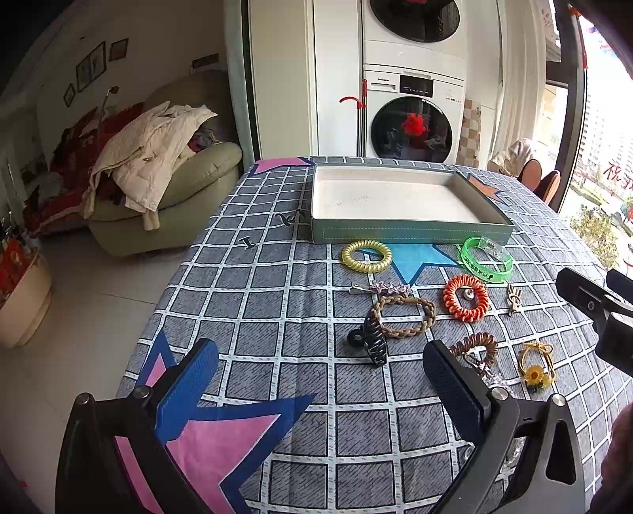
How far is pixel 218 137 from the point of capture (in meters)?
1.111

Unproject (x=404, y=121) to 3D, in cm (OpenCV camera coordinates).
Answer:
(48.2, -84.6, 113.9)

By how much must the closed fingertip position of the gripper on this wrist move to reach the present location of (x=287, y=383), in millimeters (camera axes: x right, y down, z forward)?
(-24, 52, 41)

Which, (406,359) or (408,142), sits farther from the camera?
(408,142)

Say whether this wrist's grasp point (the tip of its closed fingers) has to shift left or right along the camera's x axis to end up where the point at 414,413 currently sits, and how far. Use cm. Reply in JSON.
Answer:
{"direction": "right", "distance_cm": 6.9}

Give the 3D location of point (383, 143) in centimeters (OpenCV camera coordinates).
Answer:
(37.7, -73.9, 125.2)

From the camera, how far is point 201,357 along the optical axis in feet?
0.298

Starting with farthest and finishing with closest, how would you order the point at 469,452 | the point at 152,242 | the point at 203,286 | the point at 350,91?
the point at 350,91 > the point at 152,242 > the point at 203,286 > the point at 469,452

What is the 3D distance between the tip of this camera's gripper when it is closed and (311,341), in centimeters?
7.2

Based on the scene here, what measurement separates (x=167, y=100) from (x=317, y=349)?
177.6 cm

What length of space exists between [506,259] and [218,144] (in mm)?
1247

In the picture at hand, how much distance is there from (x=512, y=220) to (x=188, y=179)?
1074 millimetres

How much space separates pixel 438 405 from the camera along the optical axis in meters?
0.147

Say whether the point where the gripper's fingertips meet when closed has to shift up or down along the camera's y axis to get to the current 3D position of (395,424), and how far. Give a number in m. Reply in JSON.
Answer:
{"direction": "down", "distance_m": 0.074}

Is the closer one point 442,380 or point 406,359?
point 442,380

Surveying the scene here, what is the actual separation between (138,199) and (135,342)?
612 mm

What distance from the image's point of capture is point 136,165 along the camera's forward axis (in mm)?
768

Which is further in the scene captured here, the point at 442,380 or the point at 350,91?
the point at 350,91

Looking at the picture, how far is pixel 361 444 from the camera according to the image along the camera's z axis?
0.133m

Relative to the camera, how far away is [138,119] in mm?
778

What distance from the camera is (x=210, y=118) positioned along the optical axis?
1.031 m

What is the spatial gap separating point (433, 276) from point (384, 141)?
1269 millimetres

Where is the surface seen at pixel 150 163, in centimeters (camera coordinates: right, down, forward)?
(-72.1, -45.9, 78.3)

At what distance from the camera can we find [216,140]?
107.0 centimetres

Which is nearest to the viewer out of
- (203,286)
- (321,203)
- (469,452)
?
(469,452)

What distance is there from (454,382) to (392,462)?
9.8cm

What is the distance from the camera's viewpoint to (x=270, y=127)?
3.350 ft
